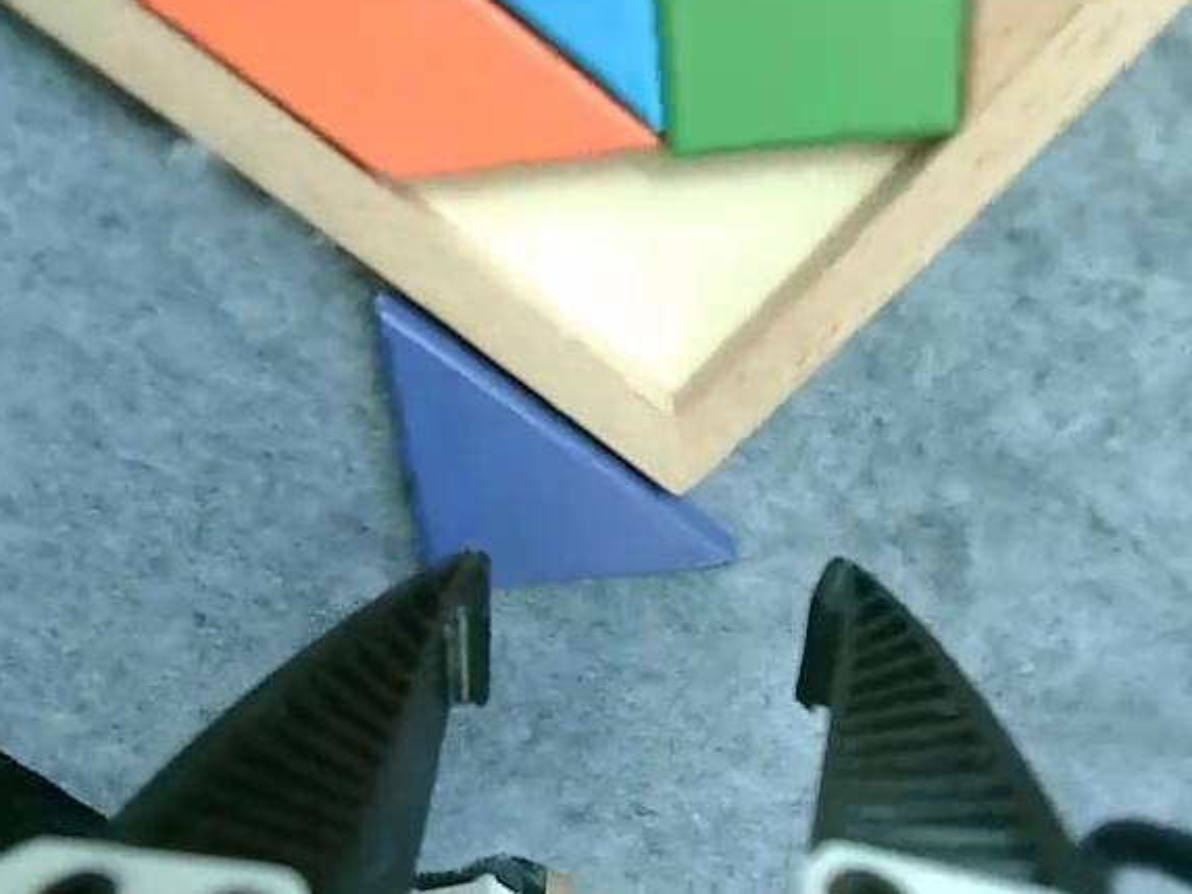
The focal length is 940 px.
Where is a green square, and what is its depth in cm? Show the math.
Location: (809, 17)
Edges: (661, 29), (965, 29)
Span in pixels = 965 − 661 = 304 px
Actual span ≈ 3.5 cm
Depth = focal length × actual span / span in pixels = 940 × 3.5 / 304 = 10.8 cm
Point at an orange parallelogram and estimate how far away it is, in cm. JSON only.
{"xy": [324, 3], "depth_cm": 11.2}
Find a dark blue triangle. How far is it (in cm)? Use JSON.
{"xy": [513, 486], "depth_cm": 14.2}
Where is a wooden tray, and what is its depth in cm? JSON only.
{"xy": [665, 294], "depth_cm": 13.1}
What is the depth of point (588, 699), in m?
0.16
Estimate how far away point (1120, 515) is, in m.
0.15
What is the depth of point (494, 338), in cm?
13.0
